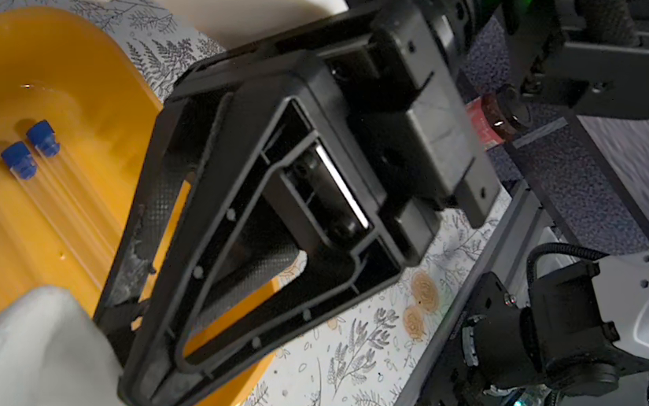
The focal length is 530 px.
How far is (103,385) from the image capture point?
125 mm

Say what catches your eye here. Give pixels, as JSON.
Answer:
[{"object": "white cloth", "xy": [21, 399]}]

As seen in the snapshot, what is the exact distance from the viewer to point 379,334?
488 millimetres

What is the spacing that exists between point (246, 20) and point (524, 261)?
638mm

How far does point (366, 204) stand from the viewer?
14.5 cm

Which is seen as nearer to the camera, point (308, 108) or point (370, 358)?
point (308, 108)

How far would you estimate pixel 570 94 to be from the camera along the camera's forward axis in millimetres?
205

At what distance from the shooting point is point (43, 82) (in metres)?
0.329

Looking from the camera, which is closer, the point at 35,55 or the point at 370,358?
the point at 35,55

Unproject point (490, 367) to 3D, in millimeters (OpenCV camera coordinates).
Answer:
(143, 138, 535)

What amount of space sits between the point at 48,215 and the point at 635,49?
0.982ft

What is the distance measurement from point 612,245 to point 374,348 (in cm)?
46.1

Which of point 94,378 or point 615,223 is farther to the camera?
point 615,223

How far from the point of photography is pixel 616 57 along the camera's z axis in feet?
0.608

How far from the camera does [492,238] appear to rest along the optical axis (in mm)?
687

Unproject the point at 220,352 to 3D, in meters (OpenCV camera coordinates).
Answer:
(-0.027, 0.035, 0.134)

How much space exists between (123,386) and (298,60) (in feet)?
0.275

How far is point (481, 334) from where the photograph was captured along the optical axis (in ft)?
1.794
